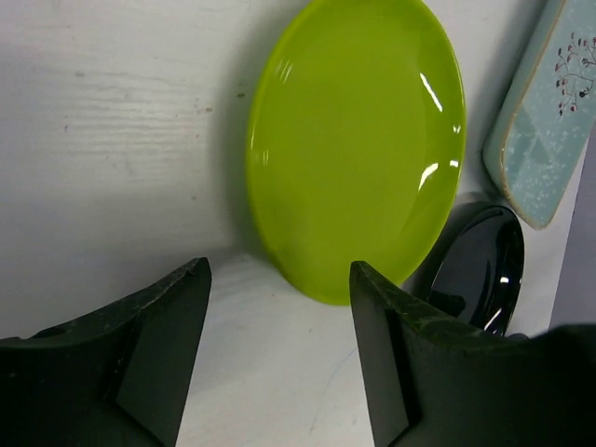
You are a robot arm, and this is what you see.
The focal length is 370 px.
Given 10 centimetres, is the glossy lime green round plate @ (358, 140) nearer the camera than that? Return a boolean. False
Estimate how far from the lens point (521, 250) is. Approximately 30.2 centimetres.
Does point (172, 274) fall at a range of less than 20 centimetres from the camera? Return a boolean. True
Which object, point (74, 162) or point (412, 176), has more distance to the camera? Point (412, 176).
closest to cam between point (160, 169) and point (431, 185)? Point (160, 169).
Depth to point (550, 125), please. Approximately 30.4 centimetres.
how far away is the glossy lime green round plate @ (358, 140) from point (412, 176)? Approximately 5.0 centimetres.
